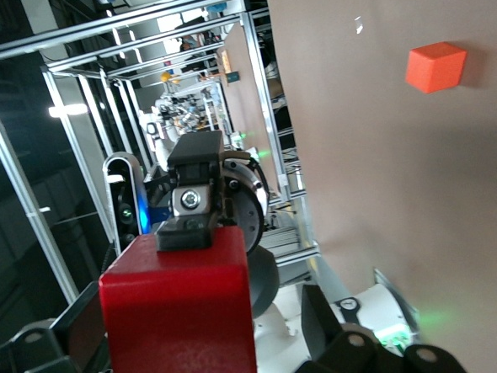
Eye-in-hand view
Measure the gap from the fingertips to the red block at pixel (178, 309).
My estimate: 4.8 centimeters.
